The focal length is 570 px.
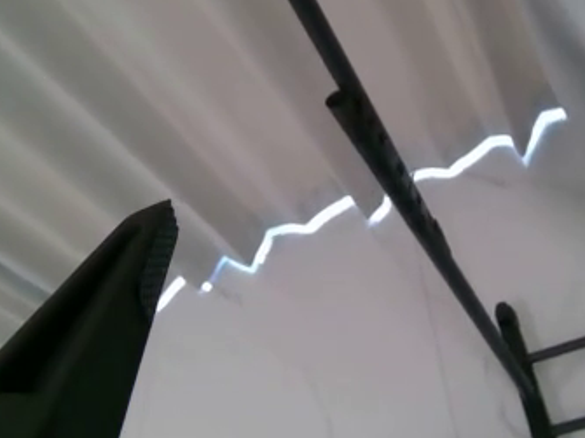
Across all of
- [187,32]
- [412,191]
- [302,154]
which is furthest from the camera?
[302,154]

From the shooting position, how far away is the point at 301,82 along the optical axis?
1.229 m

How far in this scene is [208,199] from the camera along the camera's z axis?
1469mm

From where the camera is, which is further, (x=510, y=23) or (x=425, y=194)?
(x=425, y=194)

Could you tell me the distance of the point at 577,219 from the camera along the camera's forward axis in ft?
3.737

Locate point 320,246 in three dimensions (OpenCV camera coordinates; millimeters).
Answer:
(79, 78, 1516)

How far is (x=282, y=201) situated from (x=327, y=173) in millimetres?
155

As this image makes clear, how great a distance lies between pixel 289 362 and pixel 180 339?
1.275 feet

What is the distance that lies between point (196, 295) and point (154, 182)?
1.326ft

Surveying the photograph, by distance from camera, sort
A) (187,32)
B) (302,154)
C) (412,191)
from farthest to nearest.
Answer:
(302,154) → (187,32) → (412,191)

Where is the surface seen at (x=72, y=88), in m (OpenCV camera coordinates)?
(-0.455, -0.272, 1.238)

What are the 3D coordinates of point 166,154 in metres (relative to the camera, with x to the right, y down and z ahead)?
(-0.289, -0.149, 1.369)

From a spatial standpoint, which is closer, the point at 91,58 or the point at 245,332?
the point at 91,58

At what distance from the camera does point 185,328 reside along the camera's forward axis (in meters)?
1.596

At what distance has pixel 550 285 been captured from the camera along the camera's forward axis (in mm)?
1083

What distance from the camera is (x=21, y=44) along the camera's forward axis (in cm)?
117.2

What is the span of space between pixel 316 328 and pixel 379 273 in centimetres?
20.1

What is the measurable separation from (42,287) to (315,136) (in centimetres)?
89.1

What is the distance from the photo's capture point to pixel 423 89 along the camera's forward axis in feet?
4.119

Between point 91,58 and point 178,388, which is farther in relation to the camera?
point 178,388

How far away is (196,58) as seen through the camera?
3.936 ft

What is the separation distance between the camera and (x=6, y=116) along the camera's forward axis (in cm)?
127.8

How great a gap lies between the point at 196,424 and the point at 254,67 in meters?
0.837
